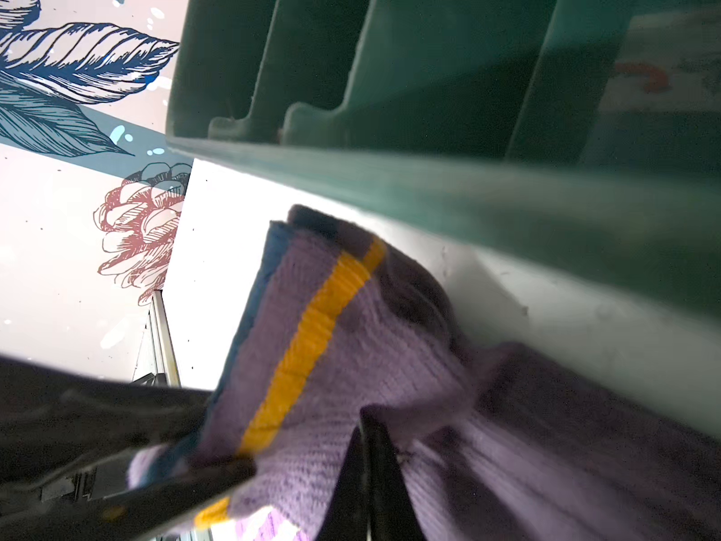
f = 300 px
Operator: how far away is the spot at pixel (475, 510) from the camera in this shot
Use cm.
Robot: 8.9 cm.
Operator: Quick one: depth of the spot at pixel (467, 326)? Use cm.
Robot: I'd estimate 10.7 cm.
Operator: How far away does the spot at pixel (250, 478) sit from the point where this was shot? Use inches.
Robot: Maybe 2.8 in.
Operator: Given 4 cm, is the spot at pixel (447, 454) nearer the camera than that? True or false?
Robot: false
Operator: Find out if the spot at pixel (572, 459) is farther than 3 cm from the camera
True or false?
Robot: true
